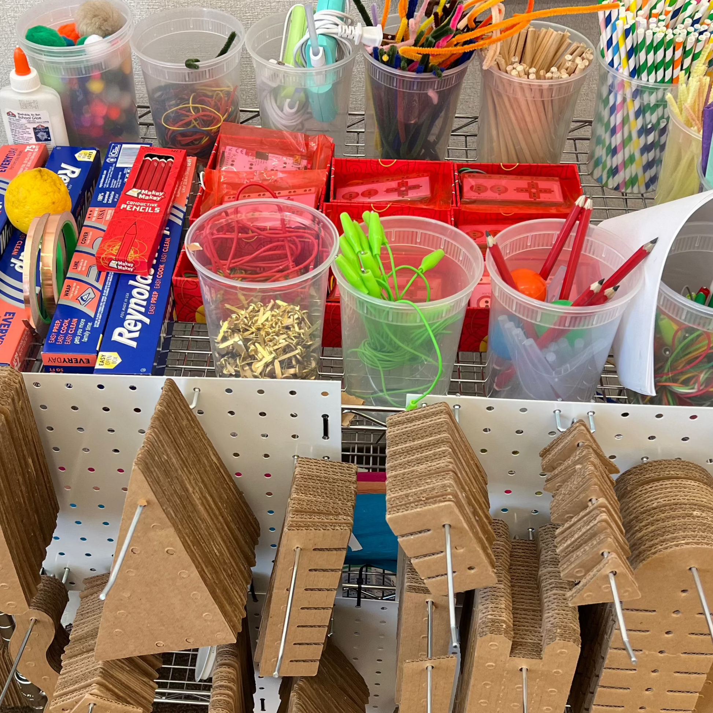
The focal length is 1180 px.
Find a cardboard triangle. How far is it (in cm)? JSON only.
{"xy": [157, 590], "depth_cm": 90.6}
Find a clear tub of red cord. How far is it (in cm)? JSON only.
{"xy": [263, 286], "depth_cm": 96.2}
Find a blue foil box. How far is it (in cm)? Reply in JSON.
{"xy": [87, 279], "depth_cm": 107.2}
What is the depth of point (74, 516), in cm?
111.0
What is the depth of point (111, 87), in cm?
120.2
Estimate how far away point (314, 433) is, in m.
1.00
